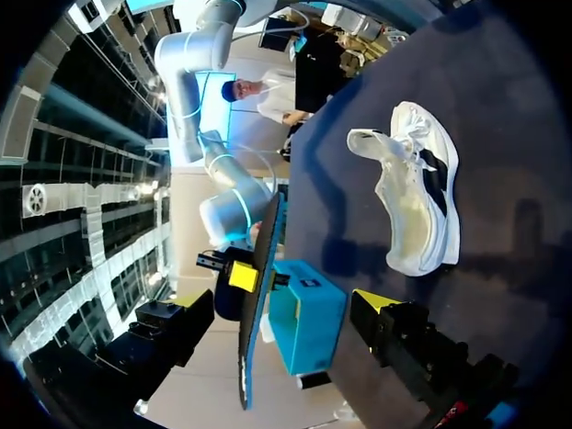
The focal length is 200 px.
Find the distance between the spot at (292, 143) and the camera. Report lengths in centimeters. 106.1
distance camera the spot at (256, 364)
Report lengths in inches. 63.5
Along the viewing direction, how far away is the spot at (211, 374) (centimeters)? 135.4
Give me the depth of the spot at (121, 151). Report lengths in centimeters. 381.5
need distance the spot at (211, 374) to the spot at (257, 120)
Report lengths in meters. 2.821
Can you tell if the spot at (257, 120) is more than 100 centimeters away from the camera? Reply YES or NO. YES
